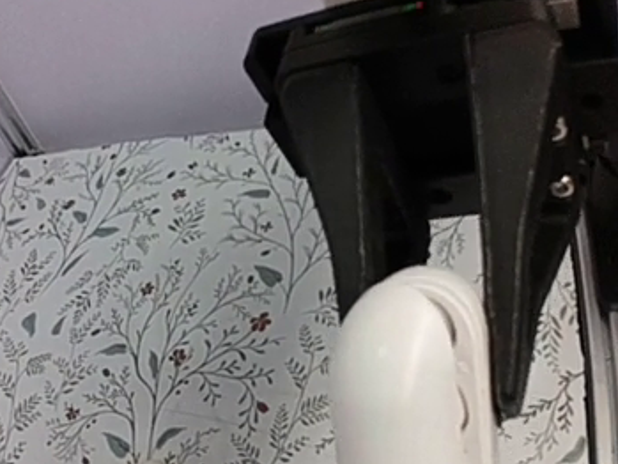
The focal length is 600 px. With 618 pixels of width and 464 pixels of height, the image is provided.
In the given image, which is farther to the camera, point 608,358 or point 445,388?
point 608,358

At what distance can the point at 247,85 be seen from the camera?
0.72 m

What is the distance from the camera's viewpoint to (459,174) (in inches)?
6.67

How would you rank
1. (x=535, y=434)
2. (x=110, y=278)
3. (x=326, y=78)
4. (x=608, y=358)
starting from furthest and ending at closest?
(x=110, y=278), (x=608, y=358), (x=535, y=434), (x=326, y=78)

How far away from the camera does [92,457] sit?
439 mm

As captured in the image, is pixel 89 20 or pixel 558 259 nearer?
pixel 558 259

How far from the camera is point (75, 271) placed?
0.59 meters

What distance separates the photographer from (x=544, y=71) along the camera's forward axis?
0.388 ft

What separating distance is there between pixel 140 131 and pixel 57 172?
129 mm

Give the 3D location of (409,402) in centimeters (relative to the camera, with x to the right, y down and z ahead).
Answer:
(1.7, 2.8, 9.5)

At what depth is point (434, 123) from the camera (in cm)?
15.8

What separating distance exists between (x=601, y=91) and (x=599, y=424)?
0.30m

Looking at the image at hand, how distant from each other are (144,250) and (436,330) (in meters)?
0.53

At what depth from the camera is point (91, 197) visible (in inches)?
26.57

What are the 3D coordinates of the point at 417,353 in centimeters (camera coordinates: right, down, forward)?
(1.8, 2.0, 9.7)

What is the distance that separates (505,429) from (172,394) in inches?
10.15

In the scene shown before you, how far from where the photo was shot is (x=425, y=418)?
3.76 inches

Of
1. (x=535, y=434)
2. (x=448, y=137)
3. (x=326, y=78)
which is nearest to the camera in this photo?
(x=326, y=78)

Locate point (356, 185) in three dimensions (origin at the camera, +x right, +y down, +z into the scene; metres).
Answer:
(0.010, -0.010, 0.129)

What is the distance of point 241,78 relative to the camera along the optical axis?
2.321ft

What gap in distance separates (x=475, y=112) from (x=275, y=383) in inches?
14.36

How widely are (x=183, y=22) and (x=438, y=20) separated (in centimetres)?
58.5

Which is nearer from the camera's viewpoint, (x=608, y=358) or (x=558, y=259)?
(x=558, y=259)
